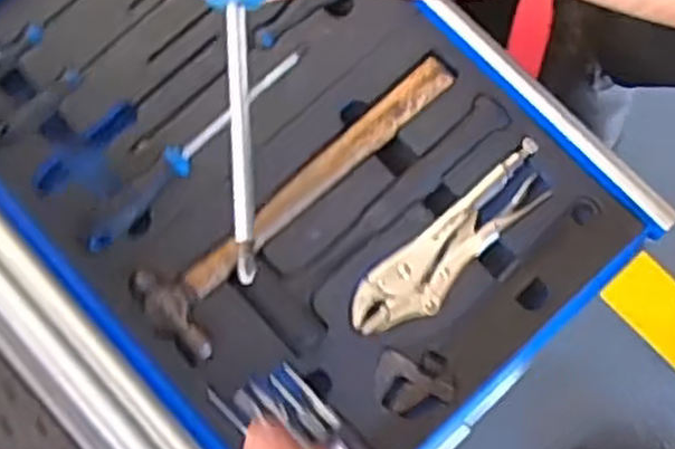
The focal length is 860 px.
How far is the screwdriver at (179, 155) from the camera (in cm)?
74.8
